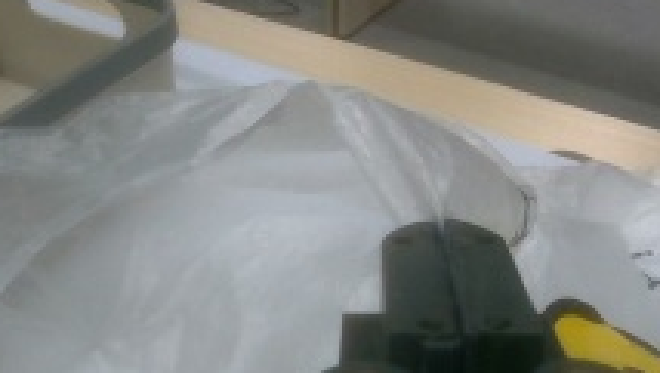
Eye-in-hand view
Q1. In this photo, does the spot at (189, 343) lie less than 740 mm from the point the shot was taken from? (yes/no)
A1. Yes

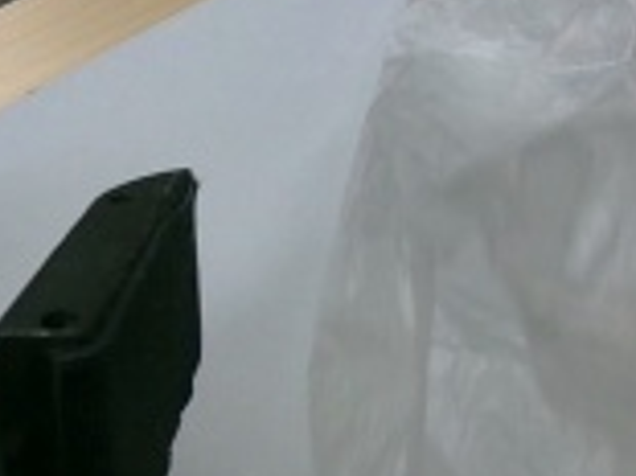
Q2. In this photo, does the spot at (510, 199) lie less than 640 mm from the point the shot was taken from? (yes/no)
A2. Yes

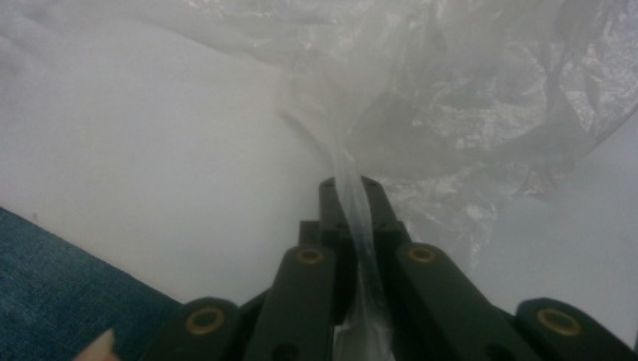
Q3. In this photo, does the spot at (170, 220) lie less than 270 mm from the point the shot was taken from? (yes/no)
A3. Yes

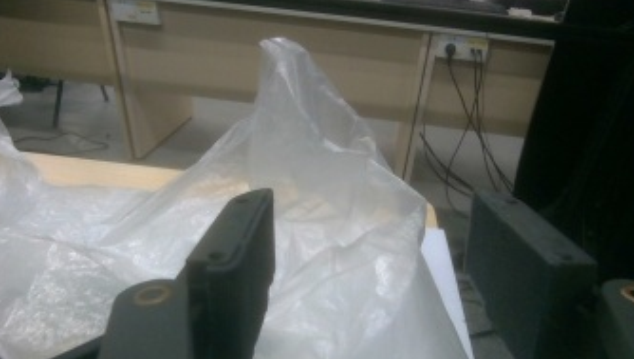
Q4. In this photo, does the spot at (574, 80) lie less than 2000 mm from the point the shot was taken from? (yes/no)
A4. Yes

